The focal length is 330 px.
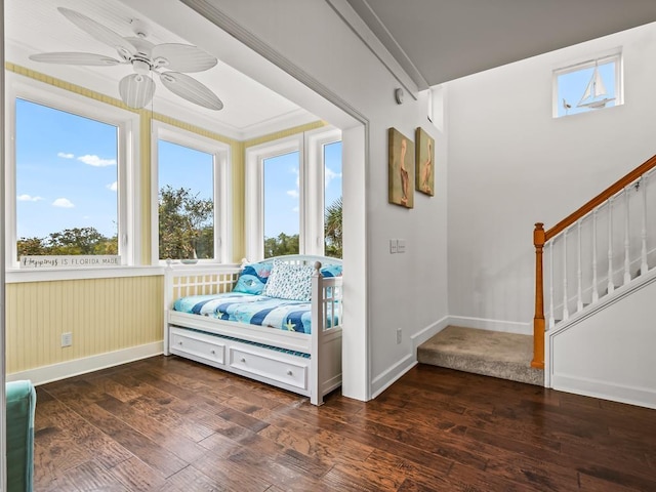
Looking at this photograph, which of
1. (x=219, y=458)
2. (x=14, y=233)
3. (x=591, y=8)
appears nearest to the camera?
(x=219, y=458)

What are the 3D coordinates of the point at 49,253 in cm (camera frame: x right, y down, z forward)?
(-239, 7, 287)

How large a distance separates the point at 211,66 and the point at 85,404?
2443 millimetres

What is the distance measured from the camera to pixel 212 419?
2094 mm

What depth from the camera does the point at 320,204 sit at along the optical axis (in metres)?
3.92

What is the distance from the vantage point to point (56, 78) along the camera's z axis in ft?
9.40

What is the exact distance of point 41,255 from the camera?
111 inches

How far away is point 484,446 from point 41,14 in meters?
3.89

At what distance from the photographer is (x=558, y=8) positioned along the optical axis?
212cm

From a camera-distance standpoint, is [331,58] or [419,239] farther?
[419,239]

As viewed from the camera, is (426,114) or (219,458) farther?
(426,114)

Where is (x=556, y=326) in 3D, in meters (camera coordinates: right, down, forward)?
(1.71, 0.60, 2.51)

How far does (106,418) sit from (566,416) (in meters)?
2.90

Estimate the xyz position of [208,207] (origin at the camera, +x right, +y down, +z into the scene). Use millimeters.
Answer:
(-1515, -488, 4242)

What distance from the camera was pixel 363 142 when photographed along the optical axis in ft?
7.64

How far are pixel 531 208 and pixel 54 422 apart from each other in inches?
172

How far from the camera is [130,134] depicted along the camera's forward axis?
334 cm

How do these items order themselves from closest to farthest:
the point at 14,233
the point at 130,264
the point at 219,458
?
the point at 219,458
the point at 14,233
the point at 130,264

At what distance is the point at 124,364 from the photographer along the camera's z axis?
3.15 metres

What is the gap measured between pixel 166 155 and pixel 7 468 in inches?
134

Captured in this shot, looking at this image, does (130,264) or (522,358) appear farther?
(130,264)

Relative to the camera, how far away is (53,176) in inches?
115

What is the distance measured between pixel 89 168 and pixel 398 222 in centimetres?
290
